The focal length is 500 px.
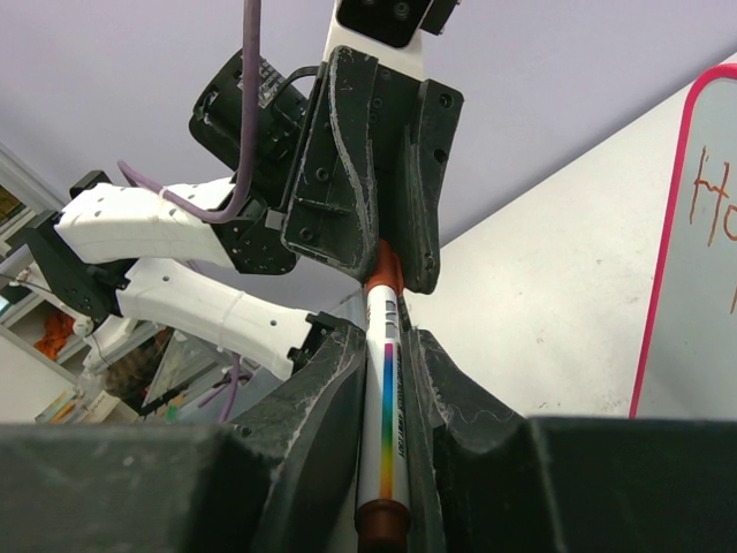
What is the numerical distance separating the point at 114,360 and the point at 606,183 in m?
1.37

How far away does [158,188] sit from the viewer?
44.9 centimetres

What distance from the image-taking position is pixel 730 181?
23.6cm

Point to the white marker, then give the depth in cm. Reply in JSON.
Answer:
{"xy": [384, 415], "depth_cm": 10.8}

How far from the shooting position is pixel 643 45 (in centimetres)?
68.6

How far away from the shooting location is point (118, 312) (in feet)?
1.74

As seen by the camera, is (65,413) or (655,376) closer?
(655,376)

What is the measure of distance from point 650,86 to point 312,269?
589mm

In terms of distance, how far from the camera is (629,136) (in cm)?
69.9

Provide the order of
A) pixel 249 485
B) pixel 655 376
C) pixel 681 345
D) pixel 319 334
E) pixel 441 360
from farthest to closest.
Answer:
pixel 319 334, pixel 655 376, pixel 681 345, pixel 441 360, pixel 249 485

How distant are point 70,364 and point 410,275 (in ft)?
10.18

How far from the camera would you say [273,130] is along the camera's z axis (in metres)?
0.31

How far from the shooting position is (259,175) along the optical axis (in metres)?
0.34

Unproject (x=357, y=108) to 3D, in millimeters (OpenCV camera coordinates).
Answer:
(-5, -78, 233)

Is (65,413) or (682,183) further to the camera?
(65,413)

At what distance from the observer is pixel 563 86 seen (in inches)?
27.90

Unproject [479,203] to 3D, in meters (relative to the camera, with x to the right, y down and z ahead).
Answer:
(0.178, -0.117, 0.792)

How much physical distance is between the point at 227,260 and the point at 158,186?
0.11 m
